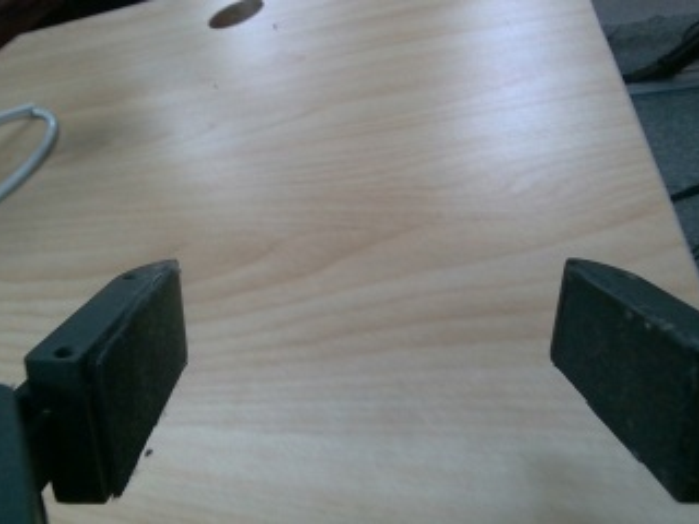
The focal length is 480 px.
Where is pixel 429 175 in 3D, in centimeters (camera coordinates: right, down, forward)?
(3.5, -3.8, 21.0)

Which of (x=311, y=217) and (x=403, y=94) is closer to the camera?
(x=311, y=217)

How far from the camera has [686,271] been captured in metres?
0.154

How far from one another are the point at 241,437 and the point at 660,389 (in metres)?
0.124

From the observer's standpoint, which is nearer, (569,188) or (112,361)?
(112,361)

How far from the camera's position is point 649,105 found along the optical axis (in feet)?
3.579

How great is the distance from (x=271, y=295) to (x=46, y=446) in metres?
0.128

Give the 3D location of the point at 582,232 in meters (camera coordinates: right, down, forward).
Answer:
(0.083, -0.011, 0.173)

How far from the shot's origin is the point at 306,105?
0.886 ft

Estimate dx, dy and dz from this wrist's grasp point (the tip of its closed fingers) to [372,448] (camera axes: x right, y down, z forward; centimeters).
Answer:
(0.2, 5.0, 3.2)

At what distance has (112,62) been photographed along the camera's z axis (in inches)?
15.45

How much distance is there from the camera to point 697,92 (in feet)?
3.530

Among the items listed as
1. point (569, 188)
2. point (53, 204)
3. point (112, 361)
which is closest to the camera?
point (112, 361)

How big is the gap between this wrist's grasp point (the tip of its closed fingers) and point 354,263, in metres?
0.078

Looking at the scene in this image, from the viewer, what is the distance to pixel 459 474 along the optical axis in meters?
0.134

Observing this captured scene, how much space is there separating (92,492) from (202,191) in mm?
196

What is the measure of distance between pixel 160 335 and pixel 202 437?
0.089 m

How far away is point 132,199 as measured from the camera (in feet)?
0.845

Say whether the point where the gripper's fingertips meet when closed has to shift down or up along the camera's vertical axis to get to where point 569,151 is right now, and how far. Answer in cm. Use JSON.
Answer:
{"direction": "up", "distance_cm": 5.2}

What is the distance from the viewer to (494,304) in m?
0.164

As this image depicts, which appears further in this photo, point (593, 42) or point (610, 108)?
point (593, 42)

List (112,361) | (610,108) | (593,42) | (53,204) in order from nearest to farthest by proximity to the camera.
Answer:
(112,361)
(610,108)
(593,42)
(53,204)

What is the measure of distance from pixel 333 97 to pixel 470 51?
79 millimetres

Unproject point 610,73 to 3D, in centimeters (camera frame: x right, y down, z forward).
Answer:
(12.0, -8.7, 22.2)

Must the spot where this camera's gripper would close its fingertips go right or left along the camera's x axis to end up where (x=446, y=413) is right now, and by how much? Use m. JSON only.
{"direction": "right", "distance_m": 0.025}

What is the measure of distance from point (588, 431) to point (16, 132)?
0.419m

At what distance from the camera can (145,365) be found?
7.9cm
